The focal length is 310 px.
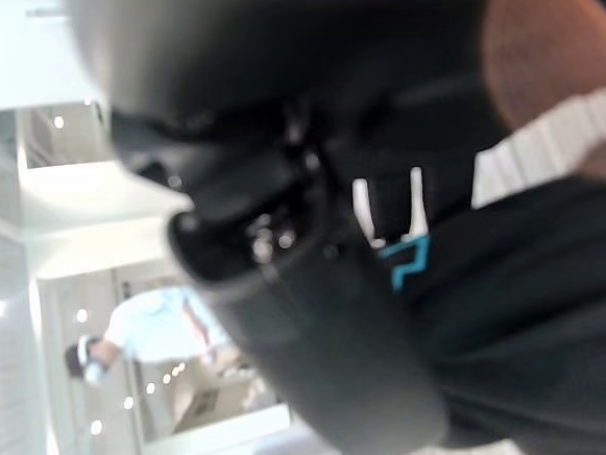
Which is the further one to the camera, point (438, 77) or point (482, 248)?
point (482, 248)

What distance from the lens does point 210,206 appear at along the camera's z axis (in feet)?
0.222

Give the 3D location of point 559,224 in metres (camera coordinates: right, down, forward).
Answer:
(0.072, -0.001, 0.088)

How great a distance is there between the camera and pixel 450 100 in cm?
6.6

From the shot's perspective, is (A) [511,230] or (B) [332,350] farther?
(A) [511,230]

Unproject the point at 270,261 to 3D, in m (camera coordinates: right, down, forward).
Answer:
(-0.007, 0.007, 0.066)

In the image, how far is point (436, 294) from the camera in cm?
10.1

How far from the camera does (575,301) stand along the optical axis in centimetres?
8.2

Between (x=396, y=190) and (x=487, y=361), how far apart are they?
70mm

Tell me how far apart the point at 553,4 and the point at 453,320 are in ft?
0.259

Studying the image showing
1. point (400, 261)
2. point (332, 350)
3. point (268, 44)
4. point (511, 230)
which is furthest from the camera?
point (400, 261)

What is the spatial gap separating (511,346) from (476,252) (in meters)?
0.029

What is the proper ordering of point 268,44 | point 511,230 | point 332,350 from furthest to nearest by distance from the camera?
point 511,230 > point 332,350 > point 268,44

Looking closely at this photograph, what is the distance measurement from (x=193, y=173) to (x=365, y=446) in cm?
8.6

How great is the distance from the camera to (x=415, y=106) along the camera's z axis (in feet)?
0.220

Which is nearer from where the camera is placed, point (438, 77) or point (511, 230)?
point (438, 77)

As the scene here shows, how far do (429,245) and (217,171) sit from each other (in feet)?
0.273

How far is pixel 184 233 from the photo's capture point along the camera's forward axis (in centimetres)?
6.9

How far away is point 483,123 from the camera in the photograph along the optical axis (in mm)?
71

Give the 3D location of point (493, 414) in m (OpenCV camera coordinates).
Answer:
(0.061, 0.060, 0.097)

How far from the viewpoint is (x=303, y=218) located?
0.069 metres

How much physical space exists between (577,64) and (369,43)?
0.038 metres

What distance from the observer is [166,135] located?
2.41 inches
